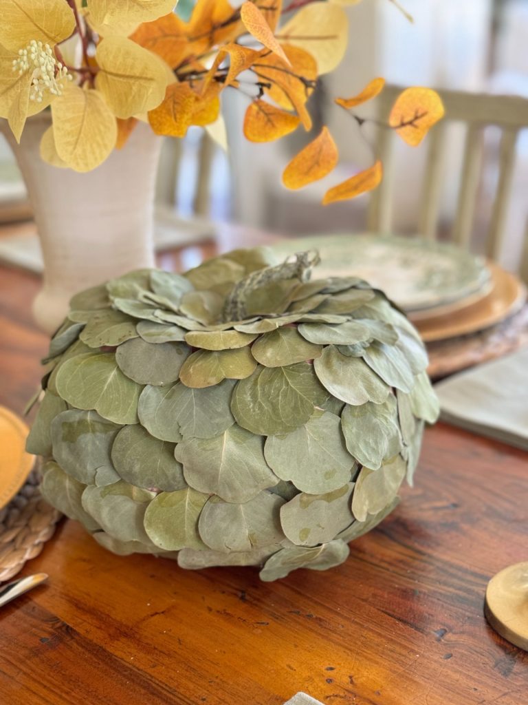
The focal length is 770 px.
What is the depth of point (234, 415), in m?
0.51
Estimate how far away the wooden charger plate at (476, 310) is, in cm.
95.0
